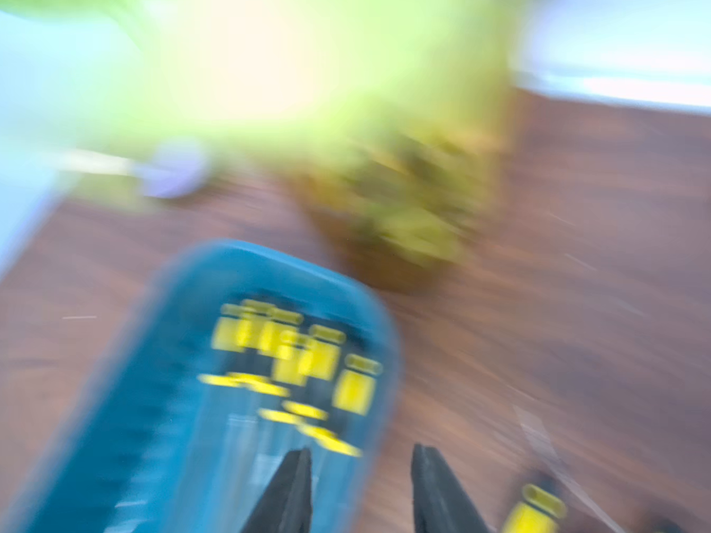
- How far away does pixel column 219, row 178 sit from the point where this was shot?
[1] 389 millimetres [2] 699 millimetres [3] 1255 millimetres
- 1
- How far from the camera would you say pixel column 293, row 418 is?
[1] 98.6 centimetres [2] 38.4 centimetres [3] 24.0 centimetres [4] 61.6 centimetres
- 3
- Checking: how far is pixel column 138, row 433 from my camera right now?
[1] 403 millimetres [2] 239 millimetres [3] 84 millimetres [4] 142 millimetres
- 2
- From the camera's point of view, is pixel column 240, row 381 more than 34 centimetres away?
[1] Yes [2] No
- 2
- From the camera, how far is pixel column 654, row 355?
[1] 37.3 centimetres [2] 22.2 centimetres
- 2
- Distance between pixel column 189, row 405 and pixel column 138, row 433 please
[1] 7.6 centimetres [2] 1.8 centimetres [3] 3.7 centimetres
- 3
